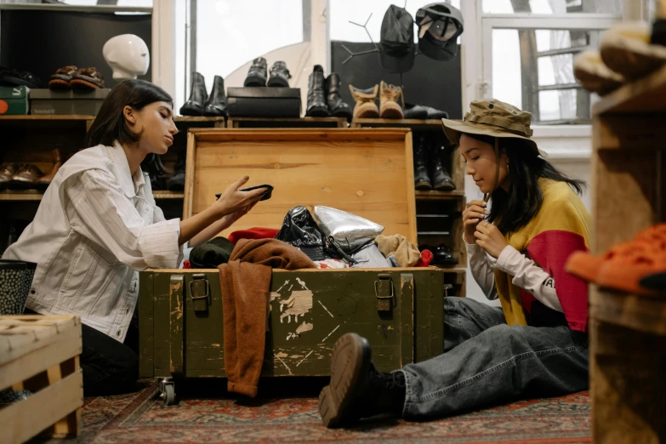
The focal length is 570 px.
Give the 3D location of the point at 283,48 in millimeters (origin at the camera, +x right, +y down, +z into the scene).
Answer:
(-292, -1029, 3348)

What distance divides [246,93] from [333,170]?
0.66m

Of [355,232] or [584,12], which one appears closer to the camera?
[355,232]

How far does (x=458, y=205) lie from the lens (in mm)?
2848

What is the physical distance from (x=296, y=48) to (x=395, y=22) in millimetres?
601

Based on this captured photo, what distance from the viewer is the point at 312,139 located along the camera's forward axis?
2.43 metres

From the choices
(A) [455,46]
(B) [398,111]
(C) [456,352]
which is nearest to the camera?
(C) [456,352]

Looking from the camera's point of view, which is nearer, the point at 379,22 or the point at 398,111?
the point at 398,111

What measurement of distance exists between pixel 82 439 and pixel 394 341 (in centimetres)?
83

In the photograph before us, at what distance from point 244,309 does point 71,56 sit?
7.93 feet

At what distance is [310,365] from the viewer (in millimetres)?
1608

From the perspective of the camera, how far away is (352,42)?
11.0ft

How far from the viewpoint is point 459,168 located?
2.83 m

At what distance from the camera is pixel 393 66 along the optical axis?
131 inches

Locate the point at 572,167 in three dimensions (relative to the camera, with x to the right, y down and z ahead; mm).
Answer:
(1389, -314, 3287)

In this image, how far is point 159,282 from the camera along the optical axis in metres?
1.61

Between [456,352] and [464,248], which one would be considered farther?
[464,248]

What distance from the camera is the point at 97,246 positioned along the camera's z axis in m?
1.81

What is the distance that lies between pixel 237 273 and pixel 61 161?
68.5 inches

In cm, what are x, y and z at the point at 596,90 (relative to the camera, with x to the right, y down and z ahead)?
(40, -20, 86)

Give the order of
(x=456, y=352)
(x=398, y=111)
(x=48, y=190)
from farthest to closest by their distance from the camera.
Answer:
(x=398, y=111), (x=48, y=190), (x=456, y=352)

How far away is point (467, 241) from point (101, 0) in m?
2.65

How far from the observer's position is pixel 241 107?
271cm
